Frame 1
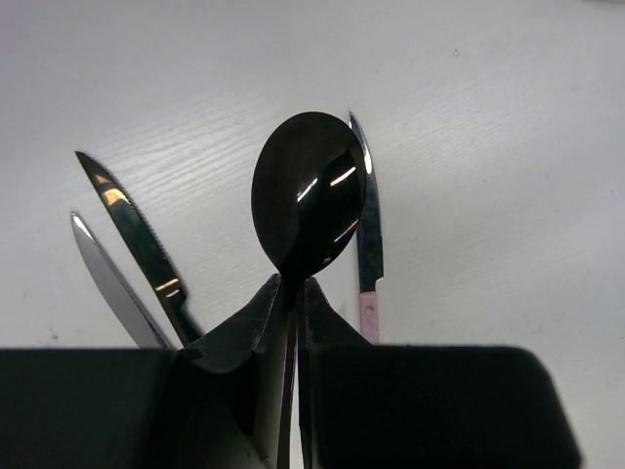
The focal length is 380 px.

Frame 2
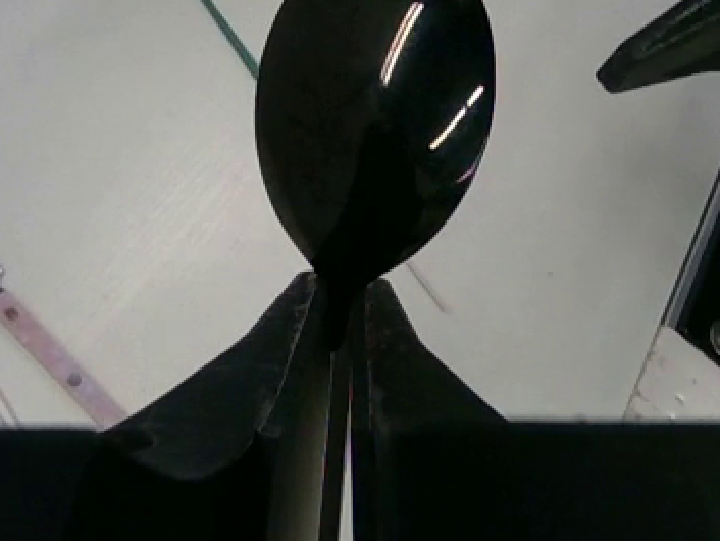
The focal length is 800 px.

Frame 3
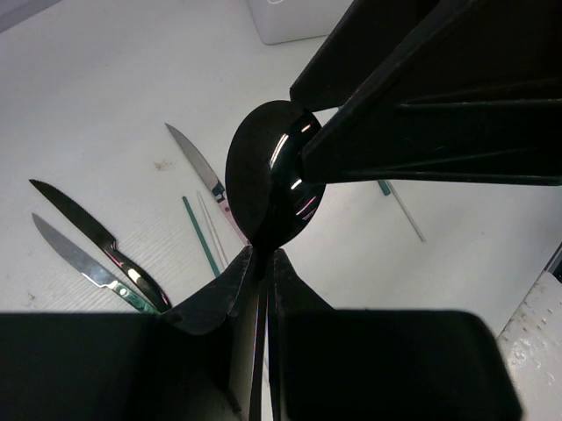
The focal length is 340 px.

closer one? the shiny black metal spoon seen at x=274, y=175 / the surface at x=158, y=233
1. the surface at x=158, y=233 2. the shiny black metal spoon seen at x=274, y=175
2

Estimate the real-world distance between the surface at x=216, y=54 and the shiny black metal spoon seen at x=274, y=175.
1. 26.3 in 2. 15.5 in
2

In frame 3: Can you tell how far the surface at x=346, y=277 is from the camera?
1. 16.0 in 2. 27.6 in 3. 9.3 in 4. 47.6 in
1

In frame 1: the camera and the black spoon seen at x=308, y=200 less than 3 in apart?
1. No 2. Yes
1

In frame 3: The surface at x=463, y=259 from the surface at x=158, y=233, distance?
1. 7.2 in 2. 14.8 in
2

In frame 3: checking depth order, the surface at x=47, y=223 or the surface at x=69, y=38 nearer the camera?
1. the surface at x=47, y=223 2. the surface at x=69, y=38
1

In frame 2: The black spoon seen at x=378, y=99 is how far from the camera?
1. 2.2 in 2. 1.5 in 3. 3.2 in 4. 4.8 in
4

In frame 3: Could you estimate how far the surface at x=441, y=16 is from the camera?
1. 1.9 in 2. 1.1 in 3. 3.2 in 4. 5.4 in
3

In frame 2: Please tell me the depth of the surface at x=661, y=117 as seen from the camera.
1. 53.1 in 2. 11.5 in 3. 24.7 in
3

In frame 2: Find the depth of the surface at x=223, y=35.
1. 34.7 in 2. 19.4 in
2

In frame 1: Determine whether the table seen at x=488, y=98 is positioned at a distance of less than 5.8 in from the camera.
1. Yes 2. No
2

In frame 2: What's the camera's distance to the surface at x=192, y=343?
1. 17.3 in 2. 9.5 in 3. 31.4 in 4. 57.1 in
1

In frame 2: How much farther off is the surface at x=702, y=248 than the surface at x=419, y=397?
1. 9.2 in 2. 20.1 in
2

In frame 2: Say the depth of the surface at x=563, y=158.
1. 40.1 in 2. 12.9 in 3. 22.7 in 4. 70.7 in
3

